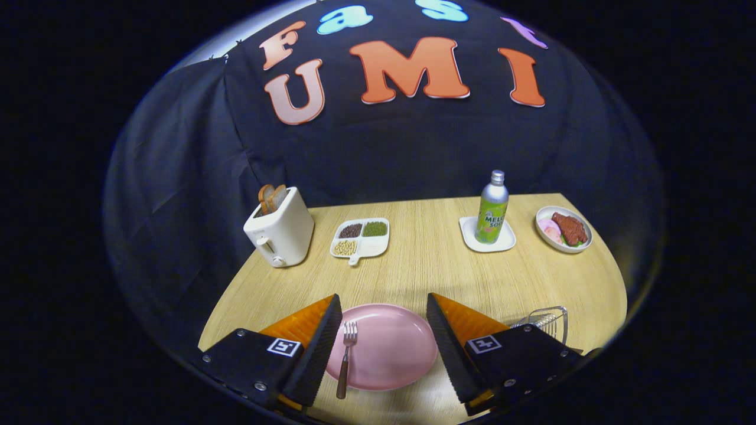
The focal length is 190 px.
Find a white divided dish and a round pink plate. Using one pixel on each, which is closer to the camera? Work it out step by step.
White divided dish: pixel (360, 237), depth ≈ 52.3 cm
Round pink plate: pixel (393, 348), depth ≈ 25.5 cm
Depths: 25.5 < 52.3
Closer to the camera: round pink plate
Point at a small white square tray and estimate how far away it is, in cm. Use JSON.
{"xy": [505, 238], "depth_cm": 41.1}
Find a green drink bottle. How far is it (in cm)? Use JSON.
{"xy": [492, 209], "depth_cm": 35.0}
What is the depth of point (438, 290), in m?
0.349
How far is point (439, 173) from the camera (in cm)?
64.9
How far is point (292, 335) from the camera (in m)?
0.080
